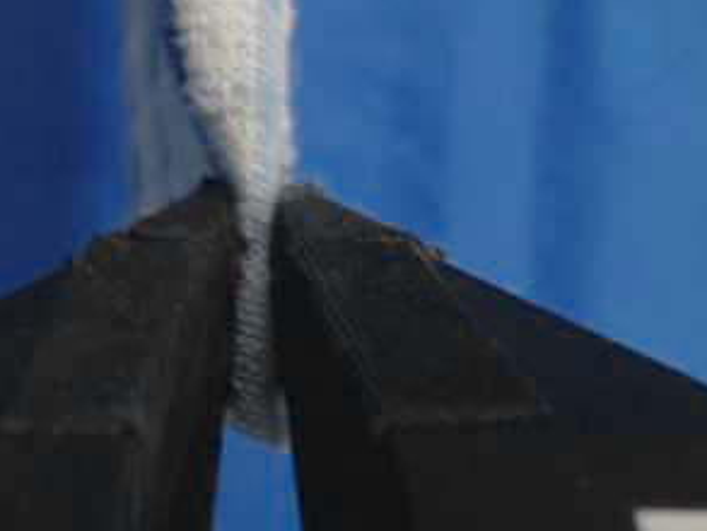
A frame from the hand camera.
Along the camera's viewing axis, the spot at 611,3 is 0.326 meters out.
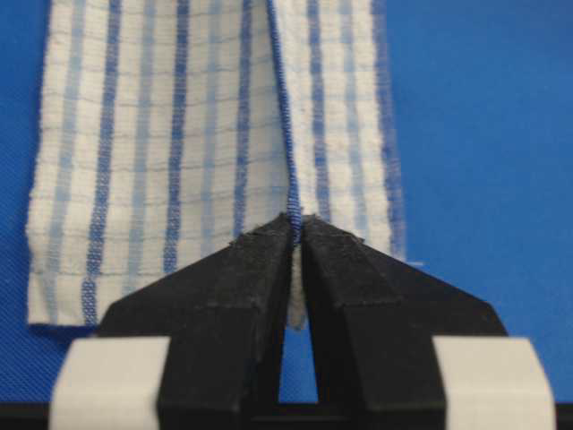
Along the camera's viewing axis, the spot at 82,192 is 0.218 meters out.
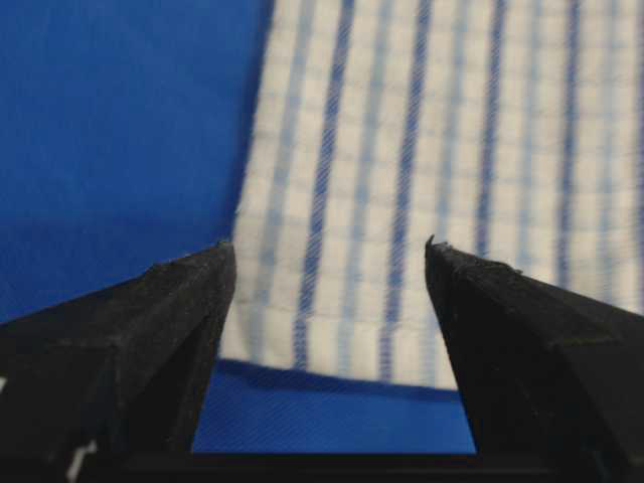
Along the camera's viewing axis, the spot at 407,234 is 0.215 meters out.
